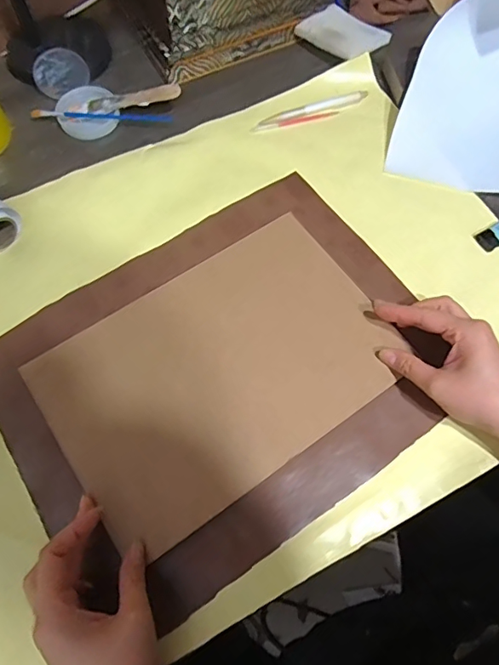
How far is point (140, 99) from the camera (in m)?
0.540
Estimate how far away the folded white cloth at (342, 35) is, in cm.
60.6
